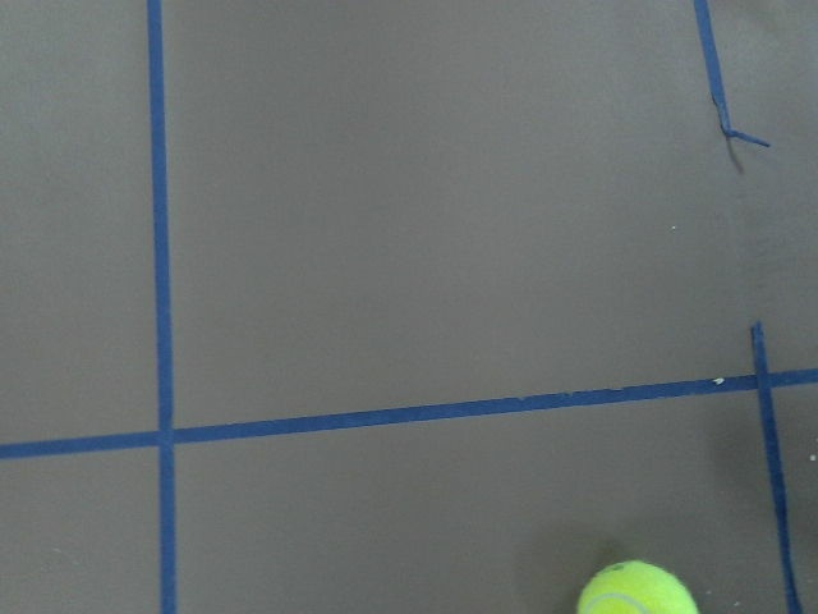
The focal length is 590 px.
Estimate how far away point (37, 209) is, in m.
0.410
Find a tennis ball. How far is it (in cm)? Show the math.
Position in the image: (632, 587)
Edge pixels: (586, 587), (684, 587)
Size in the image = 684 - 586 = 98 px
Actual size: about 5.9 cm
Distance from the camera = focal length * actual size / size in the image = 590 * 5.9 / 98 = 35.5 cm
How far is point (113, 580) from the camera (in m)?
0.382
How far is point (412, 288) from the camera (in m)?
0.410
